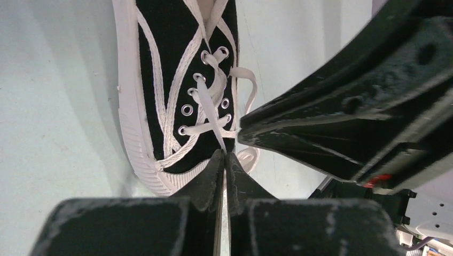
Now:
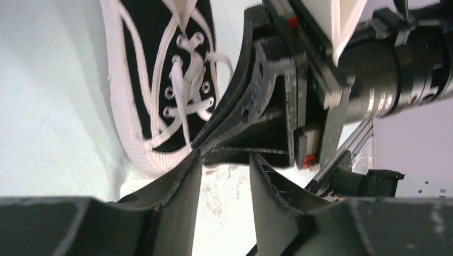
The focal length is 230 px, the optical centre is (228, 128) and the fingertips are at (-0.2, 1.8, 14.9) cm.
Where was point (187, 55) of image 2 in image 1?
[210, 71]
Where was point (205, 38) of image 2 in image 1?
[230, 52]
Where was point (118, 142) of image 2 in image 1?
[126, 158]
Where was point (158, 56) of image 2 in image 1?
[178, 71]
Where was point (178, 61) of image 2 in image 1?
[201, 77]
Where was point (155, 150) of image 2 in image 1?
[166, 171]
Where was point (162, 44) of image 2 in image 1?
[184, 57]
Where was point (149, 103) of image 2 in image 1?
[163, 120]
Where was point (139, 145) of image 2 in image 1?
[149, 164]
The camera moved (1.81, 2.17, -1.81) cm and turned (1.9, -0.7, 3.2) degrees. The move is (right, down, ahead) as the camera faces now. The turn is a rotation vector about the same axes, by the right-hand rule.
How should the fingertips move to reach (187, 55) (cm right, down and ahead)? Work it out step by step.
In image 1: (210, 71)
Lens distortion: small
Corrected for the turn = (210, 71) rotated by (-1.9, 0.7, -3.2) degrees = (210, 80)
Shift in y = 80 - 55 = 25 px
Pixels from centre = 80 - 128 = -48 px
Depth = (focal length · move down - pixels from centre · move ahead) / shift = (230 · 2.17 - (-48) · (-1.81)) / 25 = (499.1 - 86.88) / 25 = 412.22 / 25 = 16.5 cm
Right of the camera = (x - centre x) · depth / focal length = (187 - 228) · 16.5 / 230 = -2.9 cm
Down from the camera = (y - centre y) · depth / focal length = (55 - 128) · 16.5 / 230 = -5.2 cm
Offset = (right, down, depth) - fingertips = (-2.9, -5.2, 16.5) - (-0.2, 1.8, 14.9) = (-2.7, -7.0, 1.6) cm
If I closed now, would that point be between the fingertips? no
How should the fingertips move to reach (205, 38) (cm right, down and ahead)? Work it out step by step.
In image 1: (230, 52)
Lens distortion: small
Corrected for the turn = (230, 52) rotated by (-1.9, 0.7, -3.2) degrees = (229, 60)
Shift in x = 229 - 205 = 24 px
Pixels from centre = 229 - 228 = 1 px
Depth = (focal length · move right - pixels from centre · move ahead) / shift = (230 · 1.81 - 1 · (-1.81)) / 24 = (416.3 - (-1.81)) / 24 = 418.11 / 24 = 17.4 cm
Right of the camera = (x - centre x) · depth / focal length = (205 - 228) · 17.4 / 230 = -1.7 cm
Down from the camera = (y - centre y) · depth / focal length = (38 - 128) · 17.4 / 230 = -6.8 cm
Offset = (right, down, depth) - fingertips = (-1.7, -6.8, 17.4) - (-0.2, 1.8, 14.9) = (-1.5, -8.6, 2.5) cm
If I closed now, would that point be between the fingertips? no
